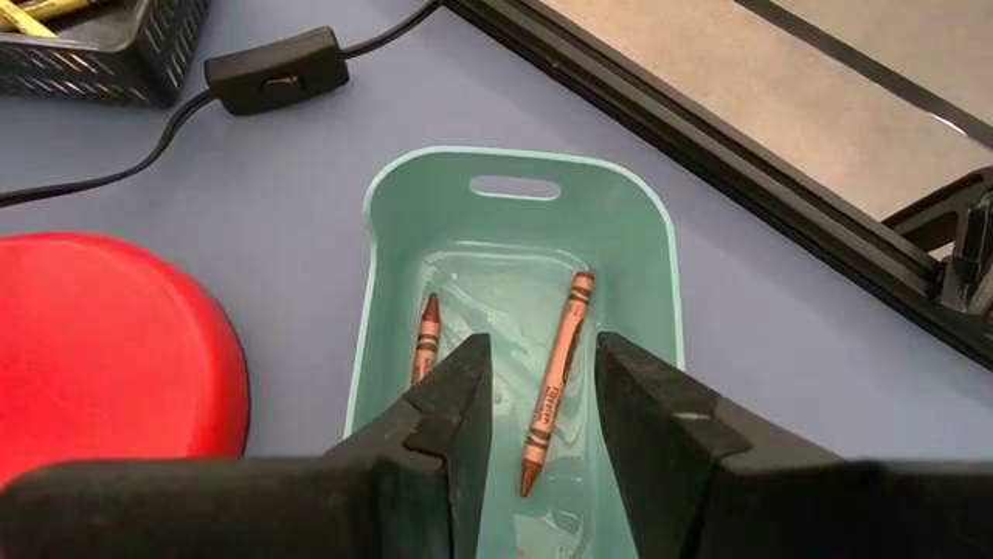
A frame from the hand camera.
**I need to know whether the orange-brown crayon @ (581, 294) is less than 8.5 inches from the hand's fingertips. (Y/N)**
Y.

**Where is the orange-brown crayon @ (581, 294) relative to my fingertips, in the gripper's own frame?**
0.9 inches right, 1.0 inches down, 4.0 inches forward.

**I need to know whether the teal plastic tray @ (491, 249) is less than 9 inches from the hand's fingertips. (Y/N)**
Y.

